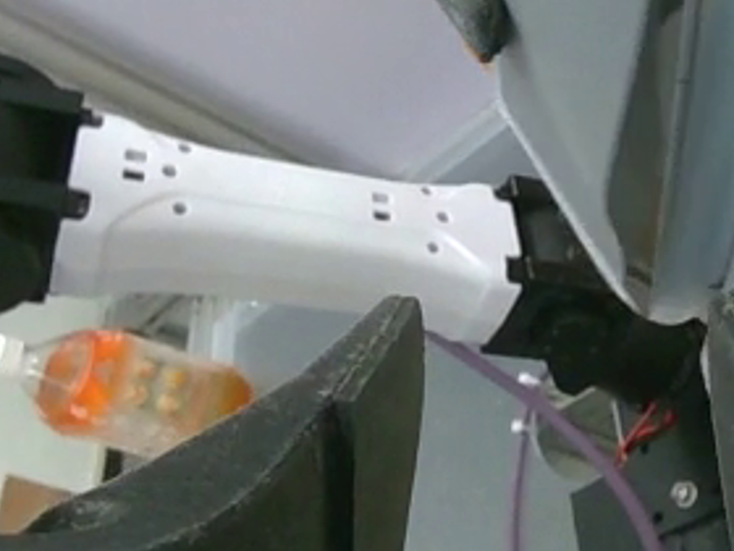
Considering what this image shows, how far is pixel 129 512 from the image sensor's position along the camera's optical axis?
0.08 meters

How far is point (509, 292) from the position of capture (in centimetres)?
47.7

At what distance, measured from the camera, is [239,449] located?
0.09m

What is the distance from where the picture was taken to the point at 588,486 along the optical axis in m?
0.59

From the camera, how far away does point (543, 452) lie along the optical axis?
63.0 cm

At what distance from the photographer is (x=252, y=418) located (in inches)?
3.97

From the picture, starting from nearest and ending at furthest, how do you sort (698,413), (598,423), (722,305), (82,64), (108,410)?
(722,305), (698,413), (598,423), (82,64), (108,410)

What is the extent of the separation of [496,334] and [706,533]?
0.15 meters

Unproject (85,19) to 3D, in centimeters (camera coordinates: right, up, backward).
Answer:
(-19.5, 18.0, -75.9)

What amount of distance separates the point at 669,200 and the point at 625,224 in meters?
0.02

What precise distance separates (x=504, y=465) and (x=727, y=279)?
53.5 centimetres

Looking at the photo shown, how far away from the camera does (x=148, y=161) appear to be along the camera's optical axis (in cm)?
44.6

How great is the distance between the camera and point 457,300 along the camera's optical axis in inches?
18.88

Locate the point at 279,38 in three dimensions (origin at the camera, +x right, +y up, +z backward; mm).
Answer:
(-63, 173, -767)

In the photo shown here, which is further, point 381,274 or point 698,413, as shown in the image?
point 698,413

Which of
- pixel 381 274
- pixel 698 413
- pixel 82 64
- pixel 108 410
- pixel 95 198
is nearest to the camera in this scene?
pixel 95 198

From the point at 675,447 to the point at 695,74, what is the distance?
1.549 ft

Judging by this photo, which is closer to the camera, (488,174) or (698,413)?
(698,413)

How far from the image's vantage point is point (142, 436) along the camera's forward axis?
88.5 cm

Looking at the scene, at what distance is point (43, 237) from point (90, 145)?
0.145ft

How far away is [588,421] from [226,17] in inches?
15.16

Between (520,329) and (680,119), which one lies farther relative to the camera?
(520,329)

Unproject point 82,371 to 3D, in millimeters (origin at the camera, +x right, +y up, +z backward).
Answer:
(-216, -73, -863)
